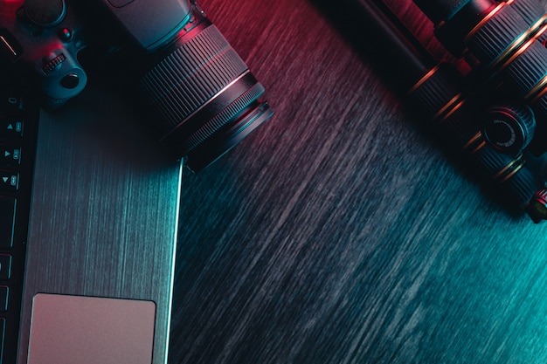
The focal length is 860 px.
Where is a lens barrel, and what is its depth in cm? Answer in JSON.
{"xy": [202, 93], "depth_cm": 60.5}
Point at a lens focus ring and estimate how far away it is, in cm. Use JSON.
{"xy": [191, 76], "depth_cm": 60.6}
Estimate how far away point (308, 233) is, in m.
0.74
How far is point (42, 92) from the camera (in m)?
0.58
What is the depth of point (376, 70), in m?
0.74
